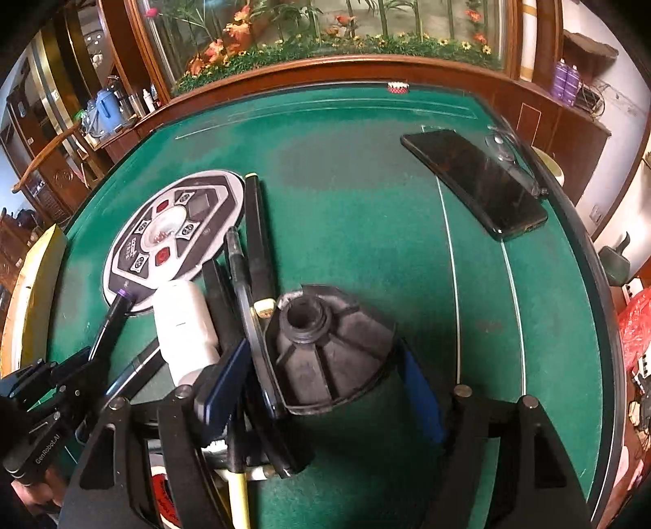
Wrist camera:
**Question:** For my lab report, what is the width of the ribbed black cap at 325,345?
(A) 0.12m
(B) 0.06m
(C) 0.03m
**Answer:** B

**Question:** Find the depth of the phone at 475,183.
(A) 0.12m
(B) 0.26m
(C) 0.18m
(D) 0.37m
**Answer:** C

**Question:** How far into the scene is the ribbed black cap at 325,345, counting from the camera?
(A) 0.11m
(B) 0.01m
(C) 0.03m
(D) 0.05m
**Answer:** A

